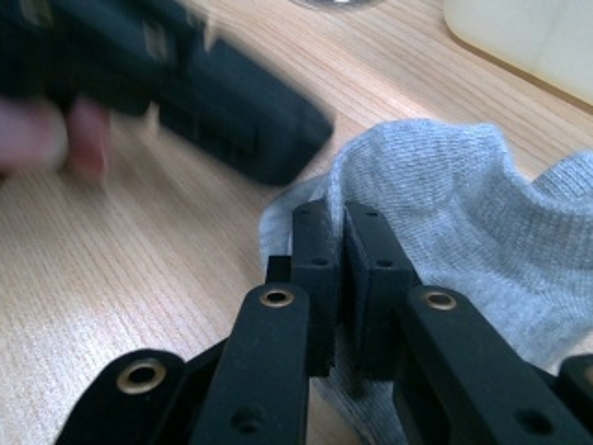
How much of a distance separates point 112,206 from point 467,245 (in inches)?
4.45

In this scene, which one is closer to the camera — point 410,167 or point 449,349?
point 449,349

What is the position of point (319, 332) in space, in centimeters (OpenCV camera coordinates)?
(0.4, 2.0, 7.4)

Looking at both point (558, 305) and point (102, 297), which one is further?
point (102, 297)

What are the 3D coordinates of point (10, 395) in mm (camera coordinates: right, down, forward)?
(-75, 45, 106)

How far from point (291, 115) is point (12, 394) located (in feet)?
0.338

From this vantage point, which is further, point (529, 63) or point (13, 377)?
point (529, 63)

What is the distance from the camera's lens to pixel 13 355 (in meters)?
0.112

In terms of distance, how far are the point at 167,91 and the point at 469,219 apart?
7.7cm

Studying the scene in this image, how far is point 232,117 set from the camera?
10.0cm

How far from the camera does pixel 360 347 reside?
7.6 centimetres

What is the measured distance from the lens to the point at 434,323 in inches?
2.37

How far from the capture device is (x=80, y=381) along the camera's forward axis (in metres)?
0.107

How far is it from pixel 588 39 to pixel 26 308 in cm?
20.0

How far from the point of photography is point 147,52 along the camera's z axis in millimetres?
85

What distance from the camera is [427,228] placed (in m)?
0.097

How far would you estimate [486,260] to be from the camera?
95mm

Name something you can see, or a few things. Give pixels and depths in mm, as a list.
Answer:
- grey ankle sock (503, 230): 92 mm
